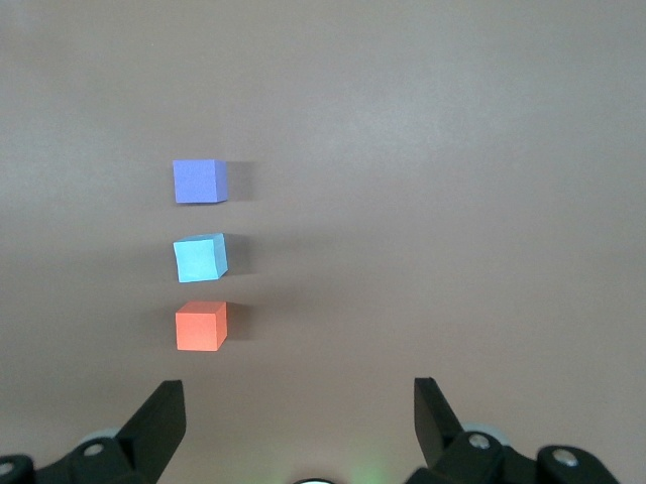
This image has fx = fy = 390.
Going 0.31 metres along the direction the fingers point: short of the blue block at (x=200, y=254) still? (Y/N)
Y
Which way is the blue block at (x=200, y=254) from the gripper, left or right?
left
